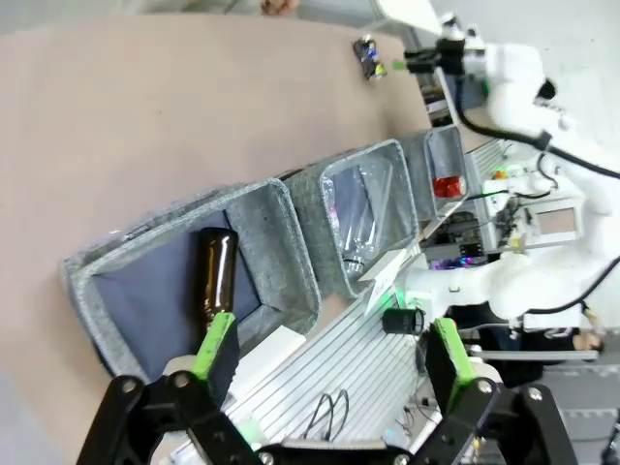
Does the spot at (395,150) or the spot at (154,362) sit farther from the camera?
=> Of the spot at (395,150) and the spot at (154,362), the one sitting further away is the spot at (395,150).
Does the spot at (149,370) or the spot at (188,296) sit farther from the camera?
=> Of the spot at (149,370) and the spot at (188,296), the one sitting further away is the spot at (188,296).
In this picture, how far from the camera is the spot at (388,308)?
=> The distance from the camera to the spot at (388,308) is 825 millimeters.
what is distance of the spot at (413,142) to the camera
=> From the lens, the spot at (413,142) is about 721 millimeters away.
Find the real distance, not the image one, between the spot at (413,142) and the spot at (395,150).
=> The spot at (413,142) and the spot at (395,150) sit about 122 millimeters from each other.
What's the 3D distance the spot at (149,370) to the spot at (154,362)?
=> The spot at (154,362) lies at a distance from the spot at (149,370) of about 12 millimeters.
